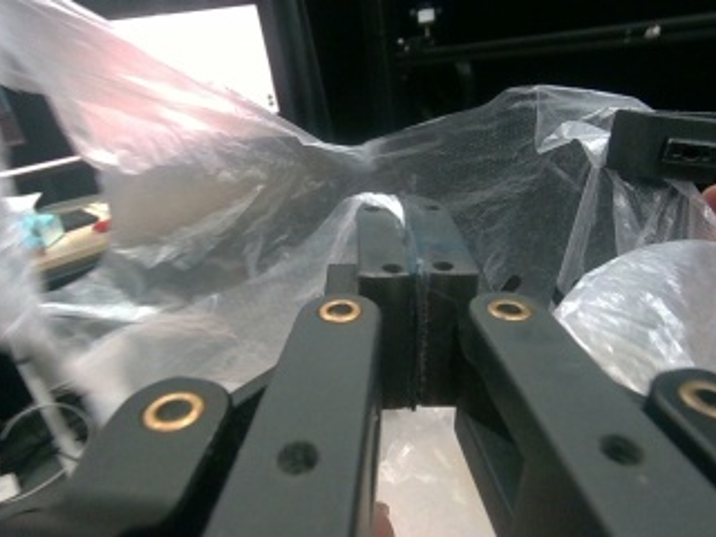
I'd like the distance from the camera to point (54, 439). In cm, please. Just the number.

154.2

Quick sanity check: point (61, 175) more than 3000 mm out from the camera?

nope

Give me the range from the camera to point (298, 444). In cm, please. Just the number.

5.4

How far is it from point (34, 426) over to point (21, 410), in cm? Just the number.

6.4

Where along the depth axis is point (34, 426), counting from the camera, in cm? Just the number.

152.5

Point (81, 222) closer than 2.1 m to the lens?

yep

